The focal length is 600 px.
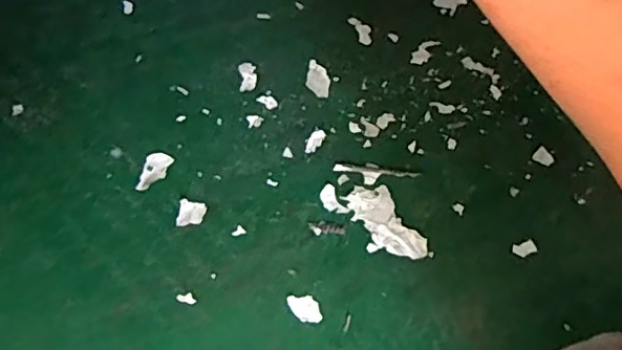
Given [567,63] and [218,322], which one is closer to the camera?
[567,63]

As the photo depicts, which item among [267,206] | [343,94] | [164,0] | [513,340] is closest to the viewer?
[513,340]

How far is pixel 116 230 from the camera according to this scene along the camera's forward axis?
2.167 feet

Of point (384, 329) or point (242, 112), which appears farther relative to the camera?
point (242, 112)

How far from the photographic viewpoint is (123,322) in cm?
61.6

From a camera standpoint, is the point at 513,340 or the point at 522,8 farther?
the point at 513,340

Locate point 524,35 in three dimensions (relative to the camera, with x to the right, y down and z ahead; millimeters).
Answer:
(96, -63, 263)

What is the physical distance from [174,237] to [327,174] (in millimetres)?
181

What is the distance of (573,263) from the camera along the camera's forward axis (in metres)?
0.626

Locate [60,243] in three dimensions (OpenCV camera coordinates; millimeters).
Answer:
(-264, 72, 653)

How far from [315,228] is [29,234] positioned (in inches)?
11.95

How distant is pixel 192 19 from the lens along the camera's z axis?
810 millimetres

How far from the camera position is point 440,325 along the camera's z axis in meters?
0.605

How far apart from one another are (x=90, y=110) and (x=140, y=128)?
2.71 inches

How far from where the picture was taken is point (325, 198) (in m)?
0.674

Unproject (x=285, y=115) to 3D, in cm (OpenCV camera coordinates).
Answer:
(-3.0, -7.2, 72.9)

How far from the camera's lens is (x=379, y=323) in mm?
609

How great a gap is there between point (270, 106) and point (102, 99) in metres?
0.206

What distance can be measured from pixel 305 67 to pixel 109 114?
247 mm

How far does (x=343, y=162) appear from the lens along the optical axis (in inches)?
27.33

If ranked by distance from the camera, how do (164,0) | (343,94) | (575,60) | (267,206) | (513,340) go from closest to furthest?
(575,60), (513,340), (267,206), (343,94), (164,0)

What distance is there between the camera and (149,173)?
694mm

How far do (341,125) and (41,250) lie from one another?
1.164 ft
